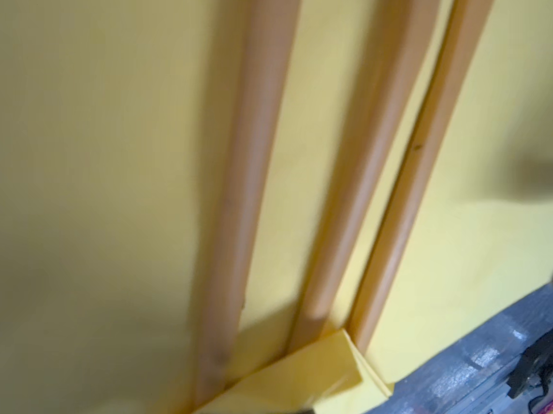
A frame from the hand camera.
Among the handles at 248,187 and the napkin at 298,376, the end effector's fingertips are closer to the napkin.
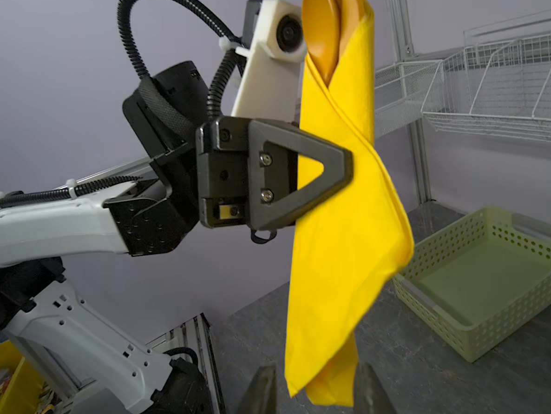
Among the bright yellow paper napkin at 344,232 and the slim orange-brown plastic utensils at 321,16, the end effector's fingertips are closer to the bright yellow paper napkin.
